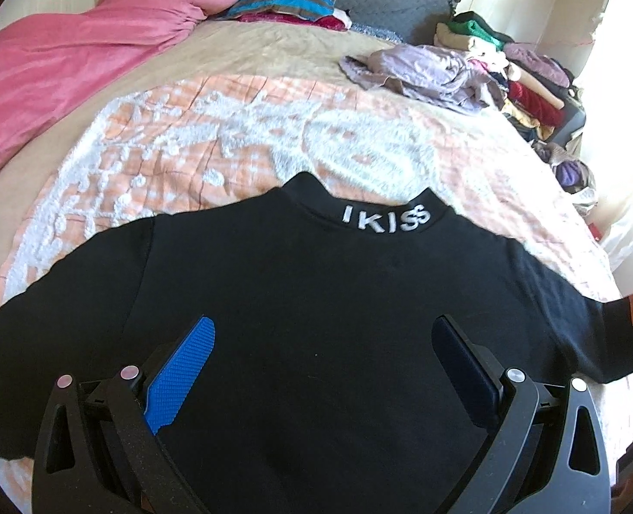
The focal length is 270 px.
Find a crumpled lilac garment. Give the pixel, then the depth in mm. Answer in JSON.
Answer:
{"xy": [425, 73], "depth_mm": 510}

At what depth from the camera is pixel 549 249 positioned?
0.910 feet

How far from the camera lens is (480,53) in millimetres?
937

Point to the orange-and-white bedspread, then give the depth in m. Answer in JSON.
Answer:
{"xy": [244, 134], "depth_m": 0.278}

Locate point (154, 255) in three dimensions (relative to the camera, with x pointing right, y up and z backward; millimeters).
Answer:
(-109, 0, -155)

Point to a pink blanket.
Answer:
(62, 65)

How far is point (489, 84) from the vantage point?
0.524 metres

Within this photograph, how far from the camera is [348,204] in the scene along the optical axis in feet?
0.721

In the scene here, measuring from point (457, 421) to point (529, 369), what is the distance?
0.316ft

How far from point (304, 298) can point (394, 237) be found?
0.313 feet

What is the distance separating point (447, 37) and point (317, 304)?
1.860 metres

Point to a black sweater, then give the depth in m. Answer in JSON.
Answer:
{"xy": [321, 307], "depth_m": 0.165}

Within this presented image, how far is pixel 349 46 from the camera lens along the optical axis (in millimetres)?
755

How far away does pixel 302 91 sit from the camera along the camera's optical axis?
370mm

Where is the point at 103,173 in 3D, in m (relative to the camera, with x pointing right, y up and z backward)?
(-0.227, 0.085, -0.206)

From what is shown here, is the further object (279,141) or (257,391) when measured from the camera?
(279,141)

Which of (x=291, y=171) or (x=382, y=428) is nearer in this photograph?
(x=382, y=428)

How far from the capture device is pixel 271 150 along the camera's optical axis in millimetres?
267

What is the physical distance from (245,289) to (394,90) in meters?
0.550

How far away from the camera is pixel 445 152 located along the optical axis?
34.9cm

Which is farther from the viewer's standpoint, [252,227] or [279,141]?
[279,141]
